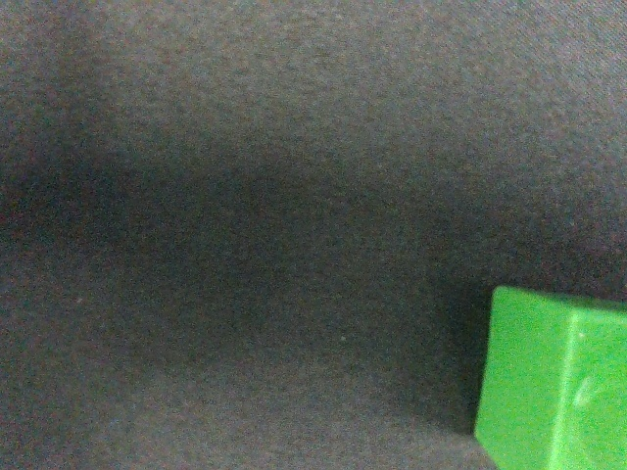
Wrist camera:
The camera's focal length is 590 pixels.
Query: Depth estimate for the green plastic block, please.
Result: 8.6 cm
